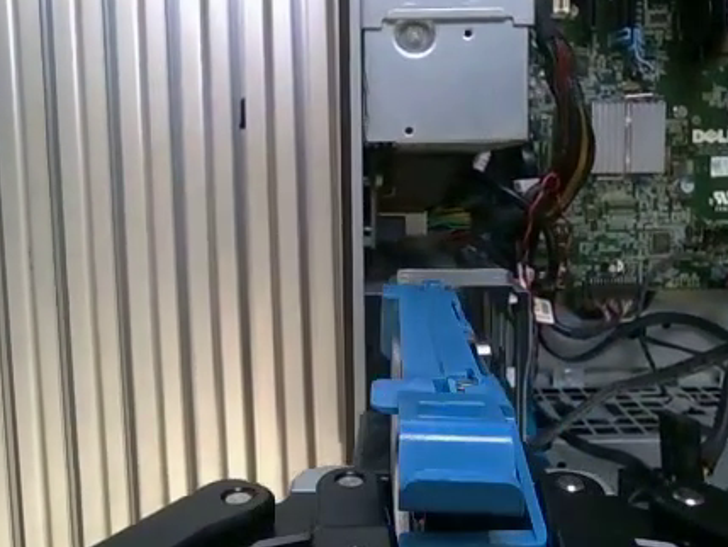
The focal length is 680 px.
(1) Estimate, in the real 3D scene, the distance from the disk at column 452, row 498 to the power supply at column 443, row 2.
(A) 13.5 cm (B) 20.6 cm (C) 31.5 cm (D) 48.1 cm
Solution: B
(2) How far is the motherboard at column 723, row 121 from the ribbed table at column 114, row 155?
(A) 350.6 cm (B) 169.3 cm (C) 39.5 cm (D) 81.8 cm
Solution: C
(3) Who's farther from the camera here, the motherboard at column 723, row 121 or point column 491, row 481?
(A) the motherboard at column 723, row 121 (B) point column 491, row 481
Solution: A
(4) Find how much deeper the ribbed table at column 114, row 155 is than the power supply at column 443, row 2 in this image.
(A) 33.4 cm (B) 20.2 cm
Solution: B
